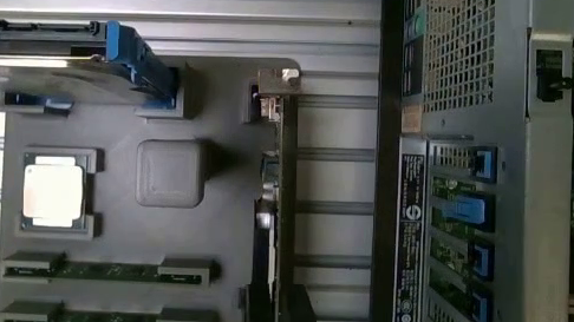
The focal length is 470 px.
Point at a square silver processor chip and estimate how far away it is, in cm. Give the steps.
Location: (53, 182)
Endpoints: (52, 227), (55, 157)
Size in the image = √((55 − 52)² + (227 − 157)²) = 70 px
True size ≈ 4.9 cm
Depth = focal length × true size ÷ size in the image = 470 × 4.9 ÷ 70 = 32.9 cm
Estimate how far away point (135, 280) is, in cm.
31.4
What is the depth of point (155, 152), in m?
0.201
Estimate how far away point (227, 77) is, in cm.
34.5
